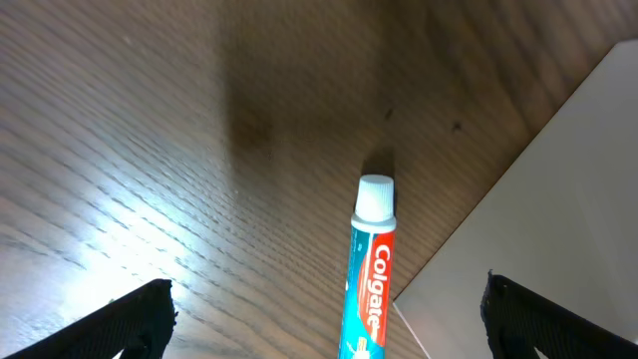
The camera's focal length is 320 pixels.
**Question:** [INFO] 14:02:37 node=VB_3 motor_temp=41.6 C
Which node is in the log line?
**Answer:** VB_3

**Question:** What's the camera's distance to the point at <499, 24> (cm)? Use a full sentence.
**Answer:** In camera coordinates, the point at <499, 24> has a depth of 15.7 centimetres.

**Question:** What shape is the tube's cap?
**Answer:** Roughly cylindrical

**Question:** Give me the depth of the tube @ <371, 269>. Measure in cm. Use a full sentence.
**Answer:** The distance between the lens and the tube @ <371, 269> is 15.3 centimetres.

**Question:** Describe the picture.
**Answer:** A red, white and blue tube with a white cap lies on a brown wood-grain surface beside a pale flat object, with dark gripper fingers at the bottom corners.

**Question:** If you measured straight from the spot @ <539, 219> to the tube @ <371, 269> with a ruler, what would you get (cm)? Use a full sentence.
**Answer:** The spot @ <539, 219> and the tube @ <371, 269> sit about 7.8 centimetres from each other.

**Question:** Measure how far the point at <246, 208> and the point at <428, 47> are from each other. Measure in cm. Use a full sentence.
**Answer:** As the crow flies, the point at <246, 208> to the point at <428, 47> is 11.6 centimetres.

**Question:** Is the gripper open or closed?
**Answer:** The gripper is open.

